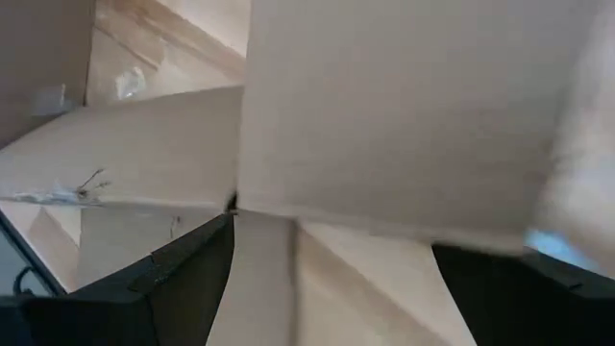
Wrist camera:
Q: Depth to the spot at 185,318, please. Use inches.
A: It's 2.8 in away.
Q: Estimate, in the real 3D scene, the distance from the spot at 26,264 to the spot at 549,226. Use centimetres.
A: Roughly 52.3 cm in a straight line.
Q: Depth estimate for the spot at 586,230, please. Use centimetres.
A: Around 19.1 cm.
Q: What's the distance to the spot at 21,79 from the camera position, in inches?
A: I'd estimate 11.3 in.
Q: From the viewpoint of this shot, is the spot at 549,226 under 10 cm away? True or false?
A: false
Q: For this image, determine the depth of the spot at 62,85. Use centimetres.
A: Roughly 32.5 cm from the viewpoint.
